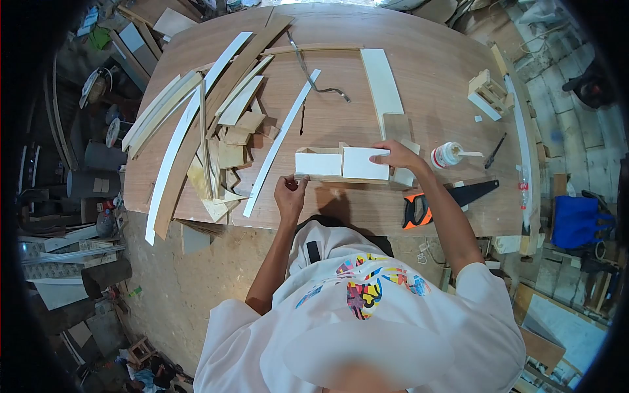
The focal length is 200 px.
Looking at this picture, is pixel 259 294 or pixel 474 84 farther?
pixel 474 84

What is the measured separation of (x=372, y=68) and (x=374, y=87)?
3.75 inches

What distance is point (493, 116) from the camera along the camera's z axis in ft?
2.109

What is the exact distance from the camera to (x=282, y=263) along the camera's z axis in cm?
44.3

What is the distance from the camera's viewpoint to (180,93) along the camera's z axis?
660 mm

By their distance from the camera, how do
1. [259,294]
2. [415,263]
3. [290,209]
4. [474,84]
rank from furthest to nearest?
[415,263]
[474,84]
[290,209]
[259,294]

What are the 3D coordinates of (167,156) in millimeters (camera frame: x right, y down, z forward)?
(-708, -210, 681)

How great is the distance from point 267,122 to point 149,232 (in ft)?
2.560

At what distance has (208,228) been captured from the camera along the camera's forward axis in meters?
1.333

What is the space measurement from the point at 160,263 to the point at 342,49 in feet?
7.511

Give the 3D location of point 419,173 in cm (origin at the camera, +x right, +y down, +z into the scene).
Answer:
(21.8, -7.0, 43.1)

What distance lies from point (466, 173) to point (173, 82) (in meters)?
1.429

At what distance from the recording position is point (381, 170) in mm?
509

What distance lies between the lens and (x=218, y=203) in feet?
2.192

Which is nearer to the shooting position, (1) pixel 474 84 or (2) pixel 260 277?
(2) pixel 260 277

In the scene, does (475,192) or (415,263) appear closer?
(475,192)

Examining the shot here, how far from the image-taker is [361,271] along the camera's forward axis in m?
0.355

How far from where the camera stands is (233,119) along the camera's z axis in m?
0.632

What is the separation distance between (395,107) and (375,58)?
0.254 meters

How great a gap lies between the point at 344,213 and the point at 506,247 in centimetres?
86.7

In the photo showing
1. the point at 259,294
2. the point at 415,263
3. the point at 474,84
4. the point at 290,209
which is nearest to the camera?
the point at 259,294

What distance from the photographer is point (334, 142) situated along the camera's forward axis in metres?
0.677

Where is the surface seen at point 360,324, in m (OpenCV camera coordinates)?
(0.045, 0.155, 0.223)
